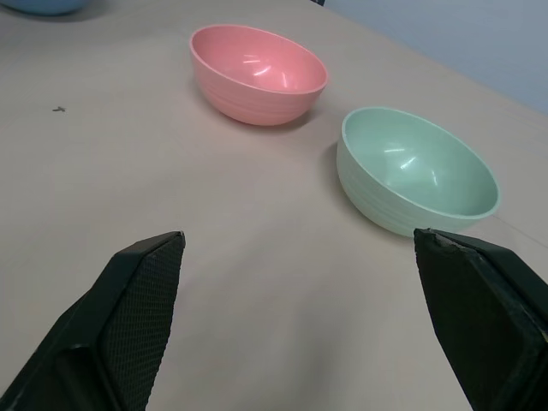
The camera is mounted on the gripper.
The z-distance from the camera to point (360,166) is 22.8 centimetres.
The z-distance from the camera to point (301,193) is 27.7 centimetres.
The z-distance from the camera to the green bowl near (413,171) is 30.6 centimetres.
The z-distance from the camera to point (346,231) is 25.9 centimetres.
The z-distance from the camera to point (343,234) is 25.7 centimetres.
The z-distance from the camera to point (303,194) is 27.7 centimetres.
